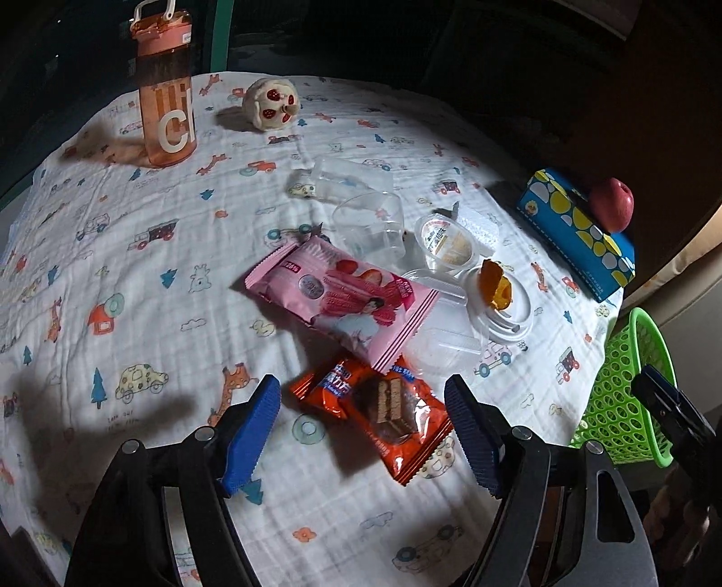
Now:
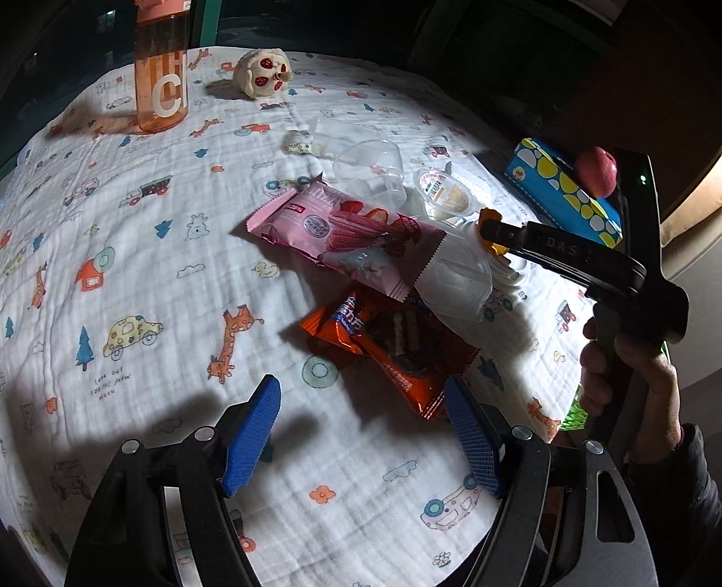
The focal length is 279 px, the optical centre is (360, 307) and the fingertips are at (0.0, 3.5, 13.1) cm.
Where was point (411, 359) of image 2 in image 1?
[391, 426]
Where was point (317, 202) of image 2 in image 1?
[313, 260]
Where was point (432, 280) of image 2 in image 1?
[422, 345]
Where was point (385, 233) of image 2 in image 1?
[377, 297]
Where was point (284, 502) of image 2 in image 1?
[270, 538]
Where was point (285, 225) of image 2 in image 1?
[280, 286]
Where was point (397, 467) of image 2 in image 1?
[374, 517]
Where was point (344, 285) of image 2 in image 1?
[334, 350]
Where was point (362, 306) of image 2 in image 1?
[351, 371]
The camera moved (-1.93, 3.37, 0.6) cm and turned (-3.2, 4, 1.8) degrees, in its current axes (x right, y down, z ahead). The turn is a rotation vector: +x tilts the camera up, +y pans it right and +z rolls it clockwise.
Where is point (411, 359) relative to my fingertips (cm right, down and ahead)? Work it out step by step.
Match in image 1: (391, 426)
Lens distortion: too large to triangulate
Depth ≈ 15.7 cm
Right of the camera = (x - centre x) * depth / focal length = (411 - 360) * 15.7 / 279 = 2.9 cm
Down from the camera = (y - centre y) * depth / focal length = (359 - 307) * 15.7 / 279 = 2.9 cm
Offset = (right, down, depth) - fingertips = (2.9, 2.9, 15.7) - (0.0, 3.5, 13.1) = (2.9, -0.6, 2.6) cm
Would closing now pinch that exact spot? no
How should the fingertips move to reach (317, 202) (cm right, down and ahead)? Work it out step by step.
Match in image 1: (313, 260)
Lens distortion: too large to triangulate
Depth ≈ 20.0 cm
Right of the camera ≈ -3.2 cm
Down from the camera ≈ -8.0 cm
Offset = (right, down, depth) - fingertips = (-3.2, -8.0, 20.0) - (0.0, 3.5, 13.1) = (-3.2, -11.5, 6.9) cm
Would closing now pinch that exact spot? no
